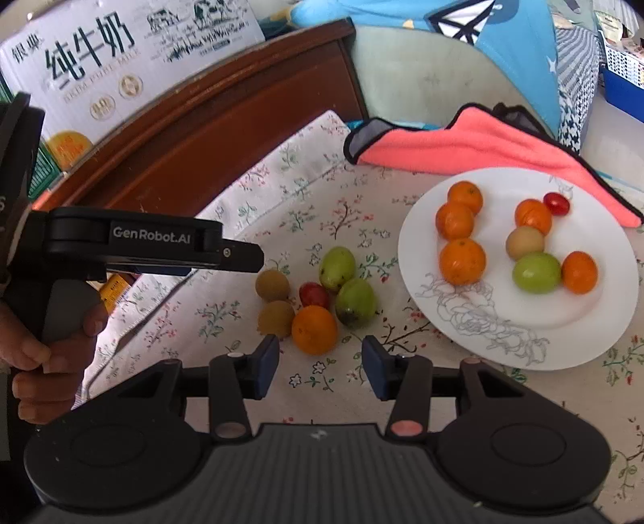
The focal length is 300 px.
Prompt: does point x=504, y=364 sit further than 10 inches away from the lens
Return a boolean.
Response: false

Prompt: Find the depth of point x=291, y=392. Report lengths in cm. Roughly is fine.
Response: 19 centimetres

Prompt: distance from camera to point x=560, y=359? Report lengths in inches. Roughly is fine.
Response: 5 inches

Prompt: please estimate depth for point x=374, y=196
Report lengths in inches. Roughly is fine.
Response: 12 inches

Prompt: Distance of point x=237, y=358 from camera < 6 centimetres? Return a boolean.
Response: false

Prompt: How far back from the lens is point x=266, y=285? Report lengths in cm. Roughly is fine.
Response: 24 centimetres

